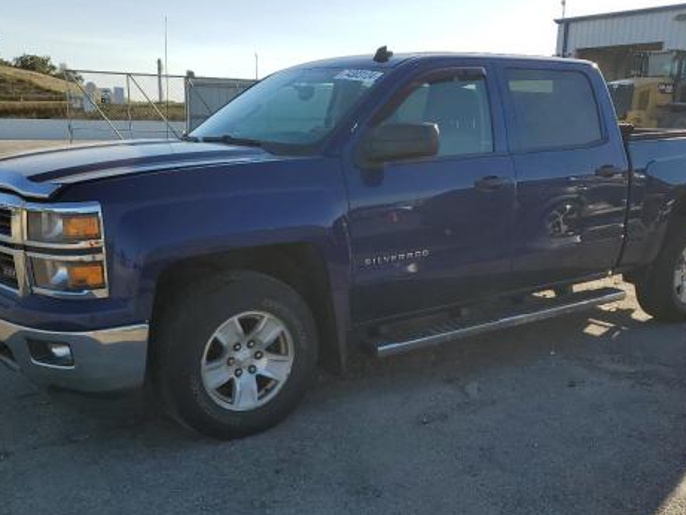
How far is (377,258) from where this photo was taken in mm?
3929

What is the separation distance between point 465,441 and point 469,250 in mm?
1155

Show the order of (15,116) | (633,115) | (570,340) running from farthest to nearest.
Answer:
(15,116), (633,115), (570,340)

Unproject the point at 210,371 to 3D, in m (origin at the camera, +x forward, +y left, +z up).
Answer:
(3.57, 0.66, -0.57)

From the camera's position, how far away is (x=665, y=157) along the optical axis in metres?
5.38

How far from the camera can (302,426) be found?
3911mm

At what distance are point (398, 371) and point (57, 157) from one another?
2472mm

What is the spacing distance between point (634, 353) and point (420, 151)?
8.33ft

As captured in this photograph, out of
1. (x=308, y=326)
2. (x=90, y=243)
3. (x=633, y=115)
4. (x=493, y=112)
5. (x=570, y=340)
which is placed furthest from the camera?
(x=633, y=115)

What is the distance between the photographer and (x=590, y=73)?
5240 mm

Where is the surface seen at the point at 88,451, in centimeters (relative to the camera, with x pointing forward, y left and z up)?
(360, 129, -98)

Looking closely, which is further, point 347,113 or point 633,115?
point 633,115

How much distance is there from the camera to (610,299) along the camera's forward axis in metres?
5.25

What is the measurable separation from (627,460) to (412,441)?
3.55ft

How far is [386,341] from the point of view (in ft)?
13.5

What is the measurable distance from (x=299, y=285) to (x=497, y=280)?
1.36 m

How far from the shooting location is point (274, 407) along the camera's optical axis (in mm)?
3787

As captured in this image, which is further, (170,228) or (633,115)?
(633,115)

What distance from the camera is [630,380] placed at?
4667mm

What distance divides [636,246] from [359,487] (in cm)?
316

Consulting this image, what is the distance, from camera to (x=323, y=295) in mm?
3873

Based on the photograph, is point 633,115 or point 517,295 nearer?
point 517,295

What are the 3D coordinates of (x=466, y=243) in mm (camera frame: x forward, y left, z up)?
(4270, -740, 84)
